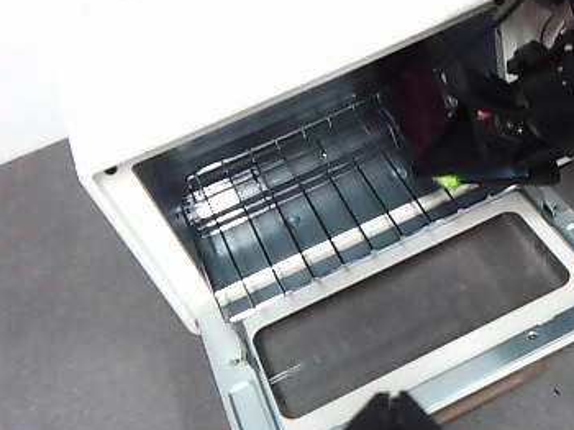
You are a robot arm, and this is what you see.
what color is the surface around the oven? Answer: gray
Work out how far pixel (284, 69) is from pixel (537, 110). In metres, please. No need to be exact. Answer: 0.16
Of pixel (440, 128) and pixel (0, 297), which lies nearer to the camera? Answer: pixel (440, 128)
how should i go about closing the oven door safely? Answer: move the arm clear of the opening first, then swing the door up gently.
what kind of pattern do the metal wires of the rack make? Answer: a grid of crossing bars
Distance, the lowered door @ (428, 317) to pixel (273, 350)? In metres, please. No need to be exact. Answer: 0.13
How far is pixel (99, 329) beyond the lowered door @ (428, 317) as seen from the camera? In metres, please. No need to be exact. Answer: 0.10
